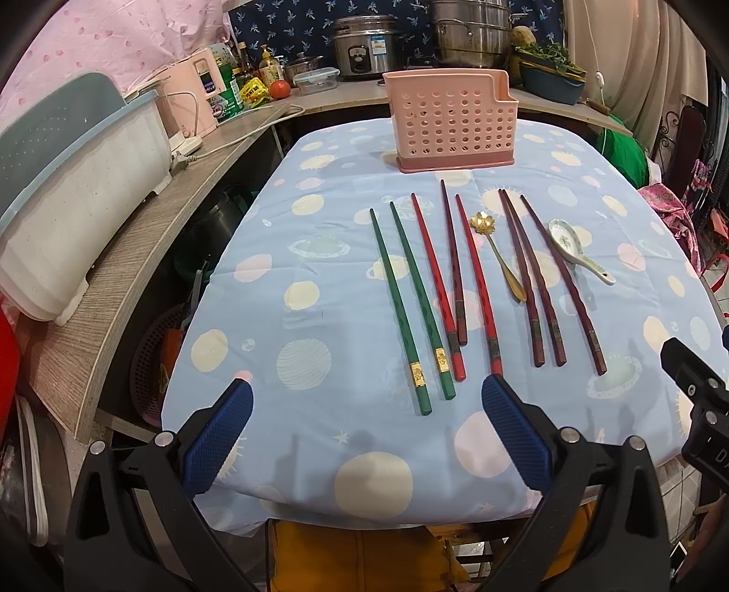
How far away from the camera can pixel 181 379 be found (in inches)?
8.96

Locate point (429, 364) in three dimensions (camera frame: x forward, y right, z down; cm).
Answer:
(20.5, 4.9, 5.3)

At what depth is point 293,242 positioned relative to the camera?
0.318 metres

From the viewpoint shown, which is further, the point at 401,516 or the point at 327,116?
the point at 327,116

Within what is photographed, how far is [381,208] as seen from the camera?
1.083ft

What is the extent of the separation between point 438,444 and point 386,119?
63.7 centimetres

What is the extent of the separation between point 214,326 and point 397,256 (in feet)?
0.666

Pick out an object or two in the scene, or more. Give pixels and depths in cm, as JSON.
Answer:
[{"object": "gold spoon", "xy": [499, 255], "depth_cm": 25.7}, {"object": "pink perforated utensil holder", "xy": [451, 128], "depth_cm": 31.7}, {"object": "table", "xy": [319, 328], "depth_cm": 24.0}, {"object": "white ceramic spoon", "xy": [577, 251], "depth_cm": 23.8}]

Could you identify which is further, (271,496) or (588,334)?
(588,334)

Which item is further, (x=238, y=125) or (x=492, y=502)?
(x=238, y=125)

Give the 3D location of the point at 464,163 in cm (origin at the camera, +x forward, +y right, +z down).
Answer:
(36.1, 14.5, -19.4)

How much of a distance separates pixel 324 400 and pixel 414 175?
31.5cm

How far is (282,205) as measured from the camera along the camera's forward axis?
1.230 feet

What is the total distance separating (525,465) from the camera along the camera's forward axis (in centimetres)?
6.7

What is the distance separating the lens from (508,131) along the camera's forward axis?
0.320m

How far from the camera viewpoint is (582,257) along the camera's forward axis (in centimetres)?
22.3

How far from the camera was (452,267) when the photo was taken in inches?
10.05

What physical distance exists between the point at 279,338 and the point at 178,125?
2.143 feet
